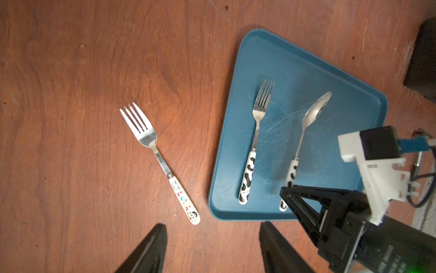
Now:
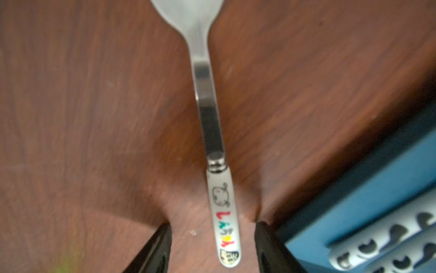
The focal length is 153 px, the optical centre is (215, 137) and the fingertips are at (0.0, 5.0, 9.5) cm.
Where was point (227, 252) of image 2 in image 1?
[190, 212]
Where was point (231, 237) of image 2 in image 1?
[188, 203]
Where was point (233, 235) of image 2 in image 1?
[188, 202]
